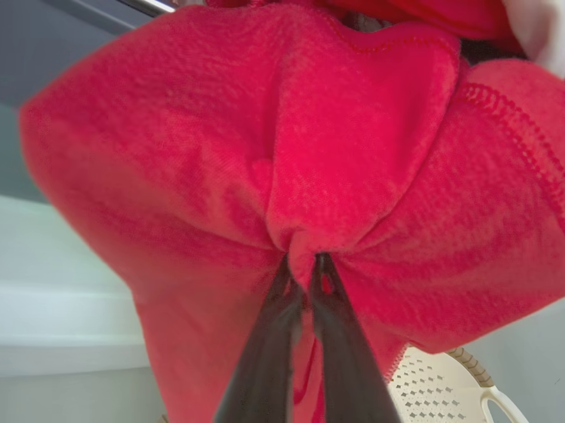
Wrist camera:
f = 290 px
Can you estimate how far the spot at pixel x=120, y=407 is from the spot at pixel x=510, y=337?
a) 48.5 centimetres
b) 89.1 centimetres
Answer: a) 48.5 centimetres
Need the farther of the spot at pixel x=120, y=407 and the spot at pixel x=550, y=334 from the camera.
a) the spot at pixel x=120, y=407
b) the spot at pixel x=550, y=334
Answer: b) the spot at pixel x=550, y=334
What's the camera's distance to the spot at pixel x=42, y=409?
a) 310.2 centimetres
b) 29.2 centimetres
c) 64.2 centimetres
d) 141.1 centimetres
Answer: b) 29.2 centimetres
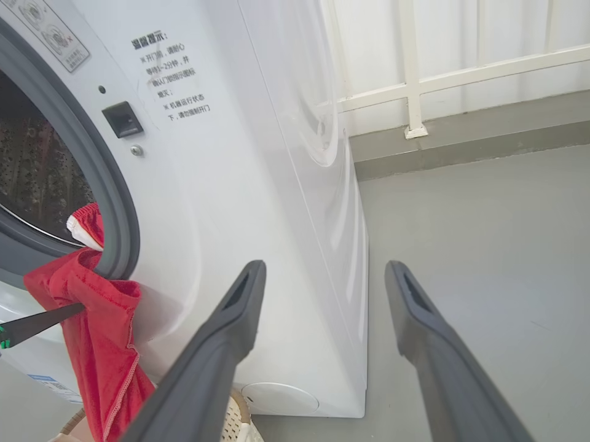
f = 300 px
Can you estimate how far the white railing located at x=414, y=79 is from the hanging clothes located at x=101, y=344?
a) 48.4 centimetres
b) 96.7 centimetres
c) 193.2 centimetres
Answer: b) 96.7 centimetres
Need the farther of the spot at pixel x=454, y=189 and the spot at pixel x=251, y=106 from the camera.
a) the spot at pixel x=454, y=189
b) the spot at pixel x=251, y=106
Answer: a) the spot at pixel x=454, y=189
What's the camera's distance to the hanging clothes located at x=101, y=344?
a) 19.3 centimetres
b) 34.3 centimetres
Answer: b) 34.3 centimetres
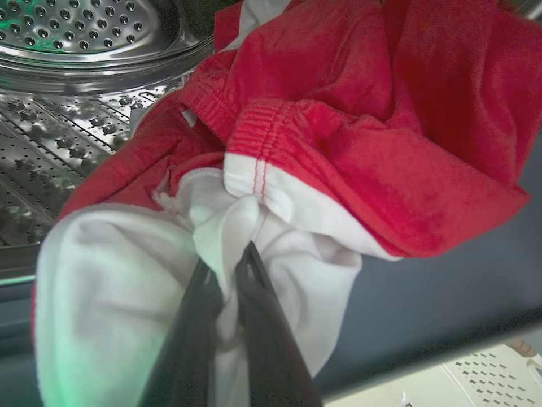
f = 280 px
Can you estimate how far the spot at pixel x=69, y=25 is from the steel drum located at x=18, y=84?
a) 16.6 centimetres
b) 8.5 centimetres
Answer: b) 8.5 centimetres
Need the farther of the steel drum located at x=18, y=84 and the spot at pixel x=495, y=365 from the camera.
a) the steel drum located at x=18, y=84
b) the spot at pixel x=495, y=365
Answer: b) the spot at pixel x=495, y=365
What's the camera's distance to the spot at pixel x=116, y=126?
a) 28.8 centimetres
b) 65.1 centimetres
c) 97.8 centimetres
d) 43.3 centimetres
Answer: a) 28.8 centimetres
